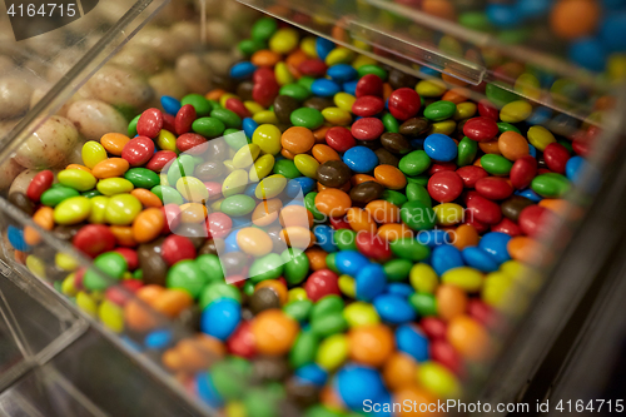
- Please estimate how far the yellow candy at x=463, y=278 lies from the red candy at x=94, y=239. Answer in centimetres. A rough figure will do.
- roughly 11 cm
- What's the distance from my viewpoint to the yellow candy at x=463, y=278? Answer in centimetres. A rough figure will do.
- roughly 20 cm
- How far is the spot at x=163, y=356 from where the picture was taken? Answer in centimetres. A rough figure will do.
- roughly 20 cm
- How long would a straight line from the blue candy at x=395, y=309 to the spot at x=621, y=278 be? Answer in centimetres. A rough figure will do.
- roughly 11 cm
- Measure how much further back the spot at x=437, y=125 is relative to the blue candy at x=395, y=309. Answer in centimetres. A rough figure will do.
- roughly 6 cm
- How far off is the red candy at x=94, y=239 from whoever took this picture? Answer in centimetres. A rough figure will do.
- roughly 22 cm
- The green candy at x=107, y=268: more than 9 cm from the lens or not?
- yes
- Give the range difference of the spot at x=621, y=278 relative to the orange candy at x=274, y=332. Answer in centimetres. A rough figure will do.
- roughly 6 cm
